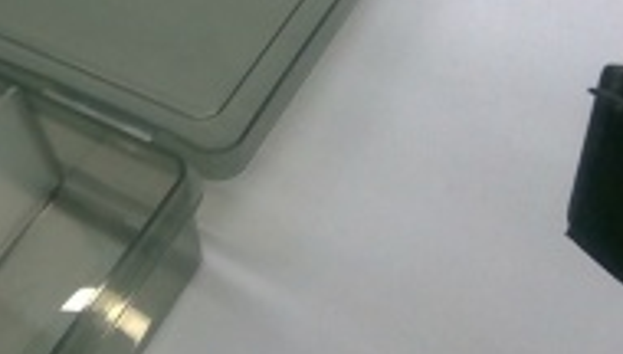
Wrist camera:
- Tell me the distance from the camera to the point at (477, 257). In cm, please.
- 18.0 cm
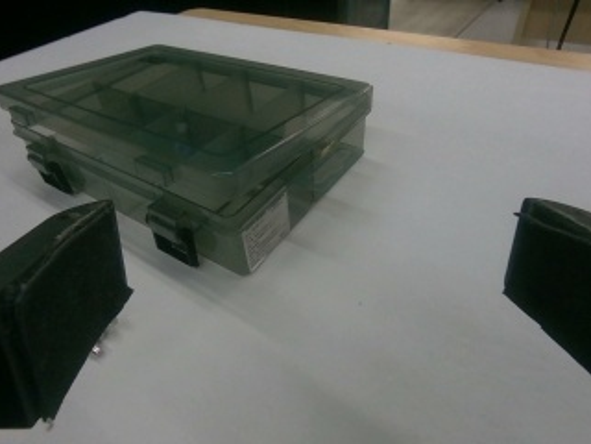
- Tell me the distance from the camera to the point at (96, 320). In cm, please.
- 7.9 cm
